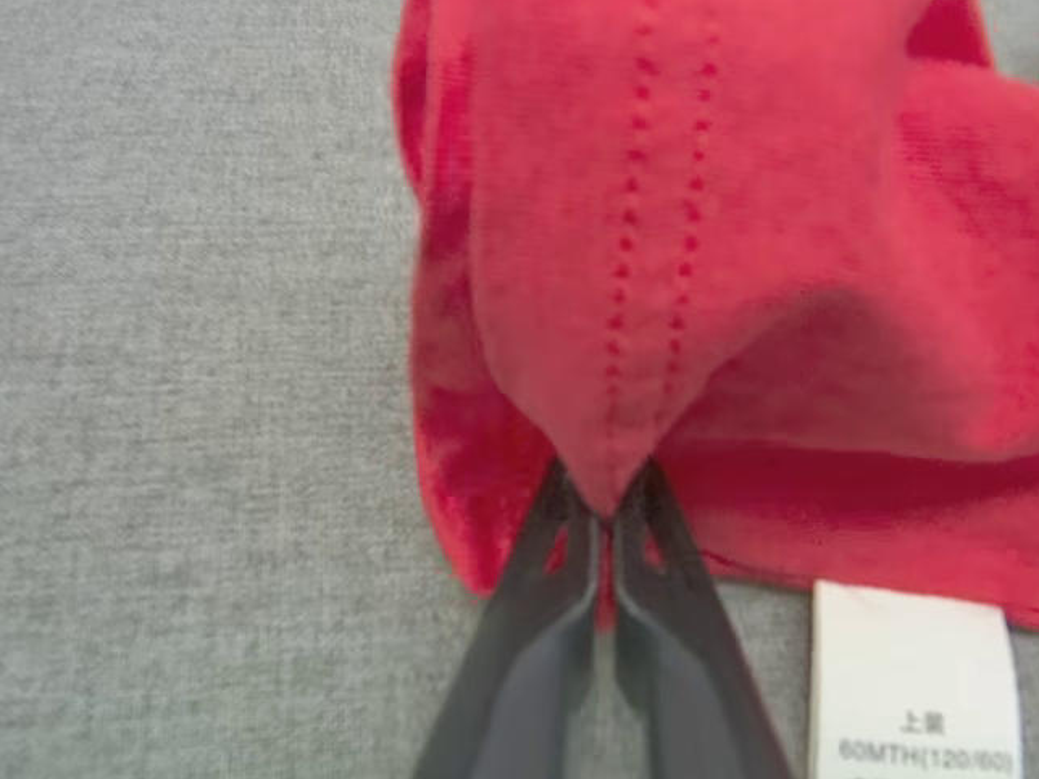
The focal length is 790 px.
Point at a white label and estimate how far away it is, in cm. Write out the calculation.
Position in the image: (913, 681)
Edges: (812, 720), (1020, 725)
Apparent size = sqrt((1020 - 812)^2 + (725 - 720)^2) = 208 px
Actual size ≈ 2.6 cm
Depth = focal length * actual size / apparent size = 790 * 2.6 / 208 = 9.9 cm
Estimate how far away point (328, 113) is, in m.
0.154
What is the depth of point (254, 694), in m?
0.094
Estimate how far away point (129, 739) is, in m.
0.090
